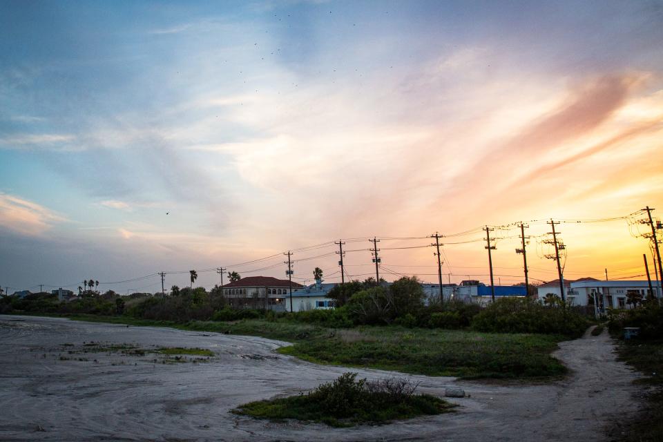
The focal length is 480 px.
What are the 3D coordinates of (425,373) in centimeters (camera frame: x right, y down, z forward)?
(411, 672, 2111)

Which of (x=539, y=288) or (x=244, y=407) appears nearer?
(x=244, y=407)

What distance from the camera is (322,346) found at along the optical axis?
105 ft

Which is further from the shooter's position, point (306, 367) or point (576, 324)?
point (576, 324)

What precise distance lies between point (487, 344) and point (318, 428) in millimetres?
19183

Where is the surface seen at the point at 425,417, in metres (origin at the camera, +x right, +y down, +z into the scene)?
(2.28, 4.79, 11.73)

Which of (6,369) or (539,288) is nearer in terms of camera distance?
(6,369)

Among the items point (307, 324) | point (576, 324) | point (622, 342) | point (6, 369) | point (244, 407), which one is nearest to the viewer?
point (244, 407)

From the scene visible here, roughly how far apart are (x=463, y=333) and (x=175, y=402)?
95.5 ft

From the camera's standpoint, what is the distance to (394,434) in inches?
399

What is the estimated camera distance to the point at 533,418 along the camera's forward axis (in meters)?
11.3

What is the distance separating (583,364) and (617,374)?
11.9 feet

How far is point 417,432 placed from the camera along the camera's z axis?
10.2 m

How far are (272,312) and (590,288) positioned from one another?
45.1m

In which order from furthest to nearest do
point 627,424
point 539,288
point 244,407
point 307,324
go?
point 539,288
point 307,324
point 244,407
point 627,424

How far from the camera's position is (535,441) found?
9188mm

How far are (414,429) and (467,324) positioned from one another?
35298mm

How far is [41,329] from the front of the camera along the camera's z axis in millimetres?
54781

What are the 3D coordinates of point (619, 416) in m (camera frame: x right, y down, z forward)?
(6.54, 4.44, 10.91)

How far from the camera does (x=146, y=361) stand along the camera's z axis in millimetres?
24828

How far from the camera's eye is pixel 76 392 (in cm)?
1521

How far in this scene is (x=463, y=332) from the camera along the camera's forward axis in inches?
1543

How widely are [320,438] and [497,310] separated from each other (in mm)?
33789
